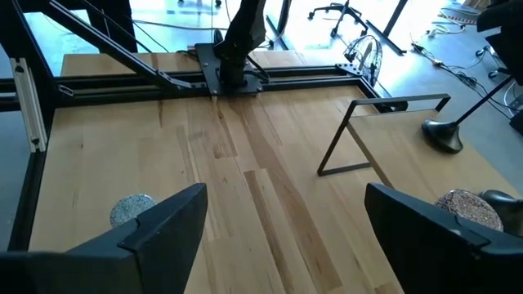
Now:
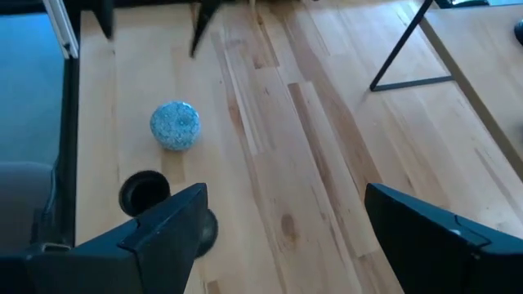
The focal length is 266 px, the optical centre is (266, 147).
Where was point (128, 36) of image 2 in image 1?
[98, 130]
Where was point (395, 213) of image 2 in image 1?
on the gripper
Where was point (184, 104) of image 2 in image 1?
[145, 196]
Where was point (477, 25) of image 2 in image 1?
[390, 127]
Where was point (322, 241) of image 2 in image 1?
out of view
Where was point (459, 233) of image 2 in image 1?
on the gripper
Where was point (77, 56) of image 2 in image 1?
[44, 150]
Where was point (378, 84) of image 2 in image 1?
[324, 169]
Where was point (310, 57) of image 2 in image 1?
[265, 147]
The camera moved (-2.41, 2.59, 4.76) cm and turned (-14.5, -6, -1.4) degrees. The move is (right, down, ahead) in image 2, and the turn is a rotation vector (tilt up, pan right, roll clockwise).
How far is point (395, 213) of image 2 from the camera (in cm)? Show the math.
Same point in image 1: it moves with the camera, so can't triangulate
Estimated depth ≈ 8.7 cm
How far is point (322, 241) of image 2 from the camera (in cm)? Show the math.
Same point in image 1: out of view, so can't triangulate
Estimated depth ≈ 33.6 cm
